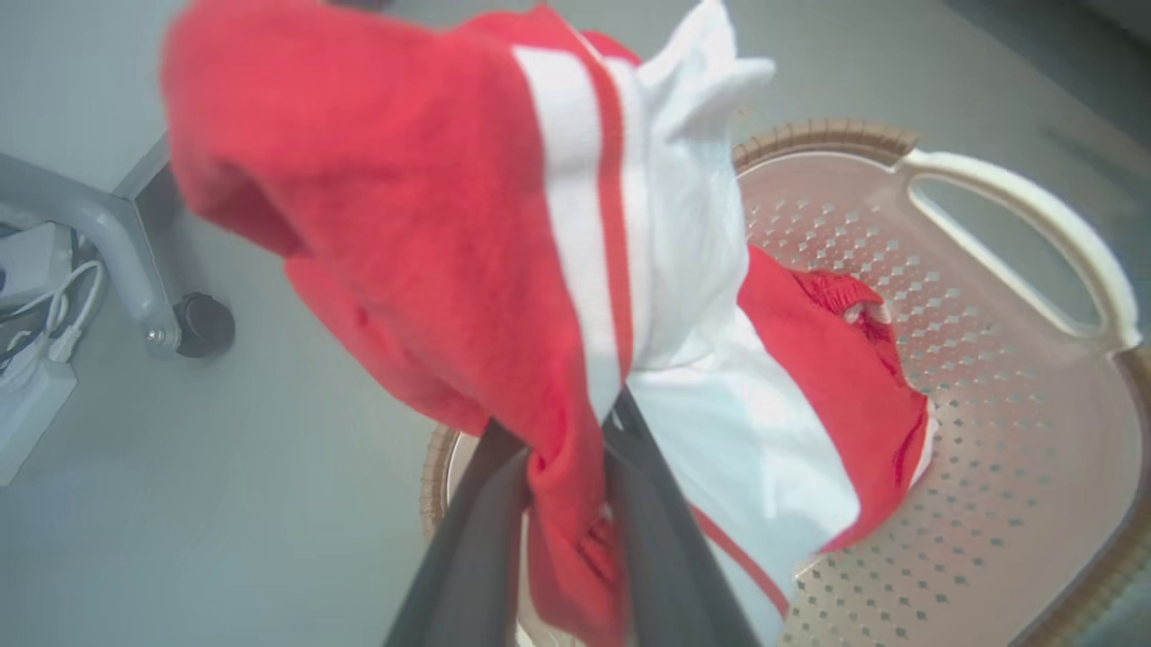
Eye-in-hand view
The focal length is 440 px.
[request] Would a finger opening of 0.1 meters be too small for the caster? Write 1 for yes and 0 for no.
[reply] 0
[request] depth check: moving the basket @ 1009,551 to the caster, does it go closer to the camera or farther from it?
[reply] farther
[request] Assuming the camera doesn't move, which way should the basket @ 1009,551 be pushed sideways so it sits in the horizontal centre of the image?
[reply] left
